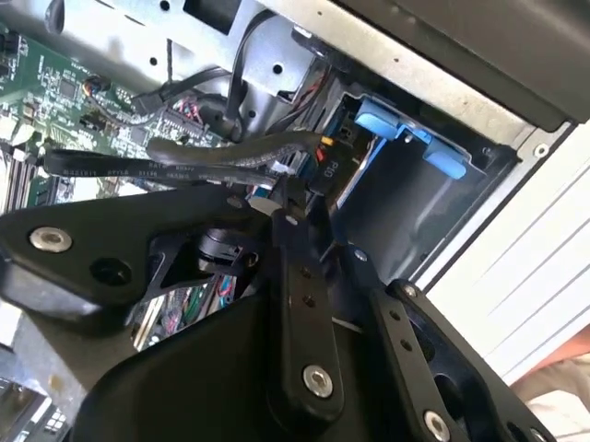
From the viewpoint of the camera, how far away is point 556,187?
12.06 inches

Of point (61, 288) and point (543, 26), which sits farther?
point (543, 26)

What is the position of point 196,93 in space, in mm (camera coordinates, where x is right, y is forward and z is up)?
(-71, 266, 93)

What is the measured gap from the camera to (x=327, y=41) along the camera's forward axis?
4.54 inches

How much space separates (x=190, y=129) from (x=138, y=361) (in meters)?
0.242

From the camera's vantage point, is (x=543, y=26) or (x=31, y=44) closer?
(x=543, y=26)

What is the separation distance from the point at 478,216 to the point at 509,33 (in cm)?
6.5

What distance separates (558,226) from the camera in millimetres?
323

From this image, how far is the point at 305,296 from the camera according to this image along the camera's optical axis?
84mm

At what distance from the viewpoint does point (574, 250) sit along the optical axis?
334 mm

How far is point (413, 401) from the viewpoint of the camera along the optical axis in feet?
0.218

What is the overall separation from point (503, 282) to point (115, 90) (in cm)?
38.3

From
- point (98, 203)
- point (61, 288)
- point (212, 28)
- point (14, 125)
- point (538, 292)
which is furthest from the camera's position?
point (538, 292)

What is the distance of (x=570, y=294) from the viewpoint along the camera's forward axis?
1.173 feet

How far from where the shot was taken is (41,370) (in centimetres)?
6.5

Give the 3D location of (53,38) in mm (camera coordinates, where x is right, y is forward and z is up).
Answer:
(-177, 266, 134)

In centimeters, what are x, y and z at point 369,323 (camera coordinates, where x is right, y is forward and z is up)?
(1.8, 8.9, -2.5)

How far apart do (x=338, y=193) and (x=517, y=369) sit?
390 millimetres

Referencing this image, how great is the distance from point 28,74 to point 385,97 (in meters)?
0.273

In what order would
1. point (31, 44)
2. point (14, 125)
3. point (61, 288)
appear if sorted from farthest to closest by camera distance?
point (14, 125) > point (31, 44) > point (61, 288)

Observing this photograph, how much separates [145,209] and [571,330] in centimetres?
45.4

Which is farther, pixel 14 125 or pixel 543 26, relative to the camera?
pixel 14 125

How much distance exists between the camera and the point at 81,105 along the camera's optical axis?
0.910 ft
